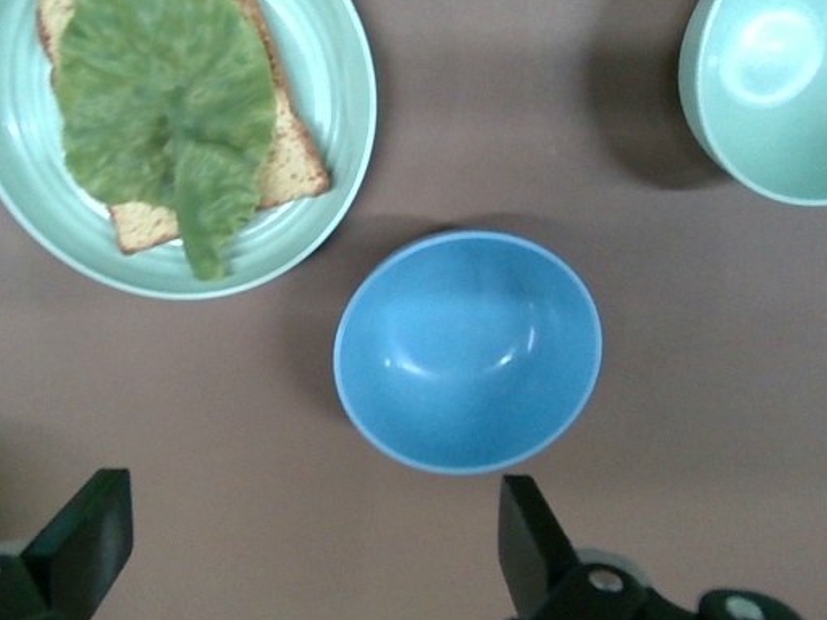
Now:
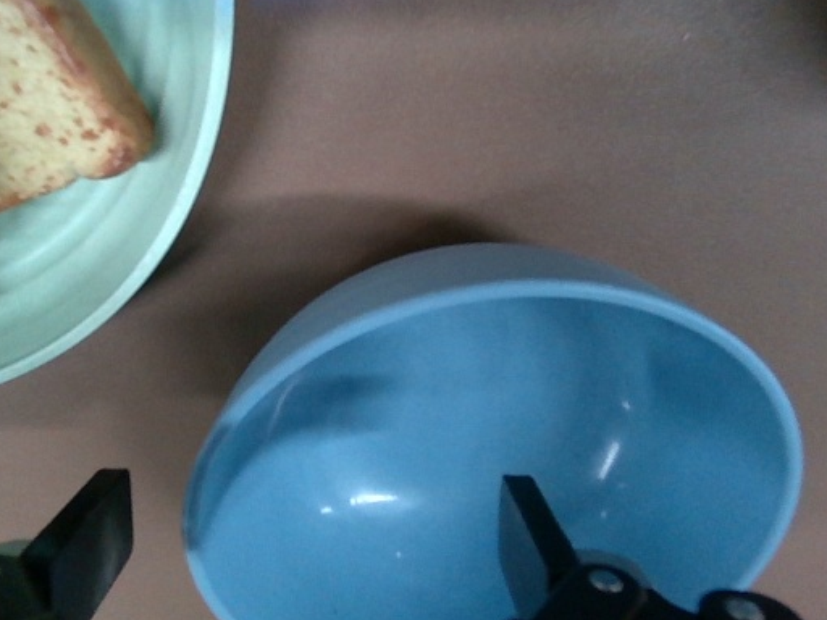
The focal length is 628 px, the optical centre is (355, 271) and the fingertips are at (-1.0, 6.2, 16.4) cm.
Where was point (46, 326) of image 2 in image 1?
[269, 265]
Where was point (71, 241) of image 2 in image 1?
[283, 229]
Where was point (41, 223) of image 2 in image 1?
[270, 221]
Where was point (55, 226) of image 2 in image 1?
[277, 222]
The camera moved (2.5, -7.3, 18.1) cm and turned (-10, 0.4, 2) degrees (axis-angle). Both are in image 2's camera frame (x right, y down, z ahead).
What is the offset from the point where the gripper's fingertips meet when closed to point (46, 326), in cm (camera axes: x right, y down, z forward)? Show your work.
In image 1: (269, 265)
Lens distortion: small
Without the rotation = (269, 265) rotated by (10, -0.4, -2) degrees = (261, 157)
Disparity in x = 261 - 46 = 215 px
Pixels from centre = 261 - 355 = -94 px
Depth = (focal length × move right - pixels from centre × move ahead) / disparity = (628 × 2.5 - (-94) × 18.1) / 215 = (1570 - (-1701.4)) / 215 = 3271.4 / 215 = 15.2 cm
Right of the camera = (x - centre x) × depth / focal length = (46 - 355) × 15.2 / 628 = -7.5 cm
Down from the camera = (y - centre y) × depth / focal length = (326 - 271) × 15.2 / 628 = 1.3 cm
Offset = (right, down, depth) - fingertips = (-7.5, 1.3, 15.2) - (-1.0, 6.2, 16.4) = (-6.5, -4.9, -1.2) cm
Between the fingers? no
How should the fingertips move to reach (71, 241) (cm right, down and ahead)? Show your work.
In image 1: (283, 229)
Lens distortion: small
Without the rotation = (283, 229) rotated by (10, -0.4, -2) degrees = (273, 119)
Disparity in x = 273 - 71 = 202 px
Pixels from centre = 273 - 355 = -82 px
Depth = (focal length × move right - pixels from centre × move ahead) / disparity = (628 × 2.5 - (-82) × 18.1) / 202 = (1570 - (-1484.2)) / 202 = 3054.2 / 202 = 15.1 cm
Right of the camera = (x - centre x) × depth / focal length = (71 - 355) × 15.1 / 628 = -6.8 cm
Down from the camera = (y - centre y) × depth / focal length = (241 - 271) × 15.1 / 628 = -0.7 cm
Offset = (right, down, depth) - fingertips = (-6.8, -0.7, 15.1) - (-1.0, 6.2, 16.4) = (-5.8, -6.9, -1.3) cm
Between the fingers? no
